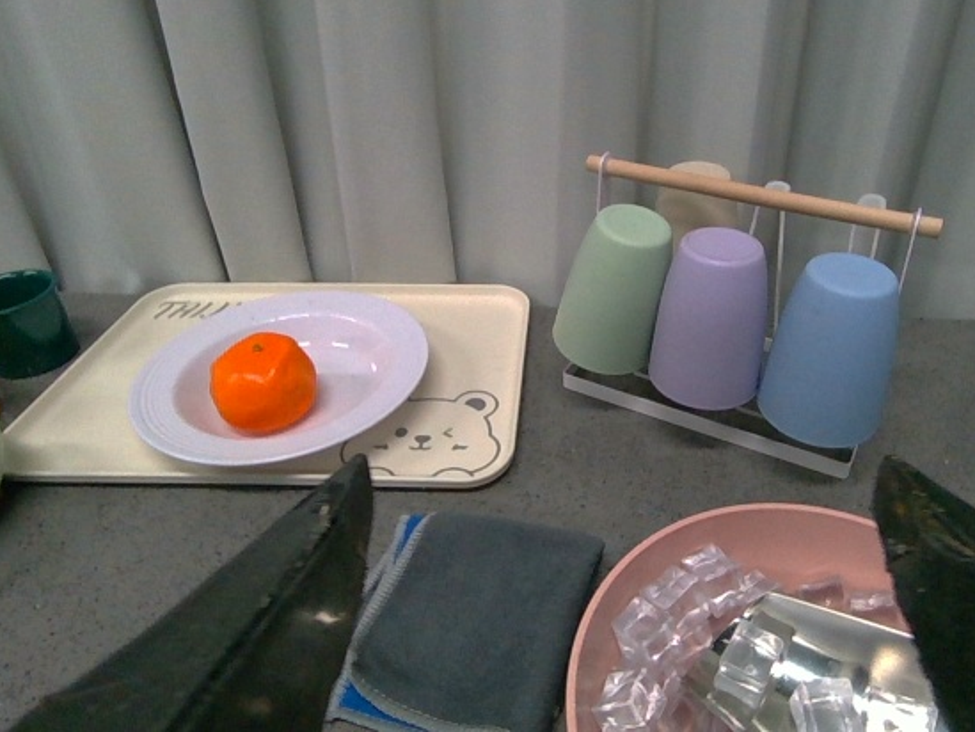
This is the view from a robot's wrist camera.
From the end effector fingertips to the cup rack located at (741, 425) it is 44.4 cm.
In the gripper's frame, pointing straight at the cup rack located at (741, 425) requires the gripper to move down.
